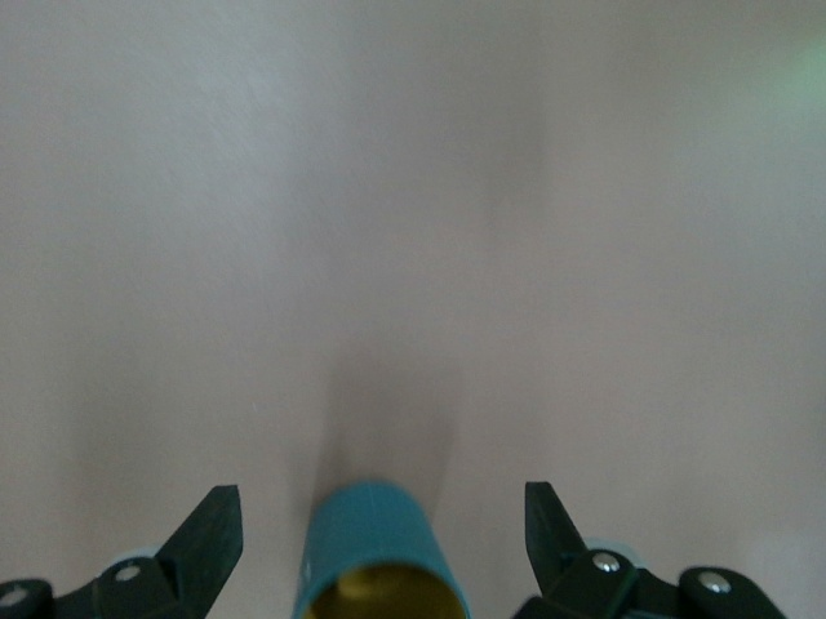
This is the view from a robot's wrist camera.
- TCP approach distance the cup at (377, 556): 2.0 inches
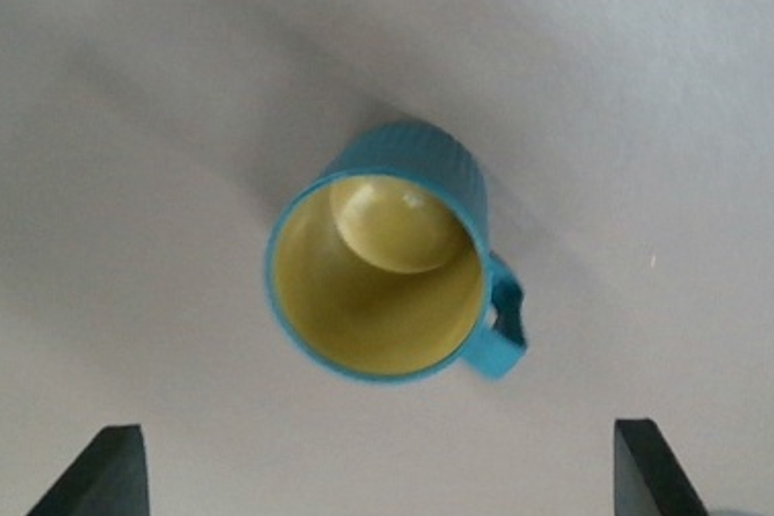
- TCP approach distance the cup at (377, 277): 7.6 inches
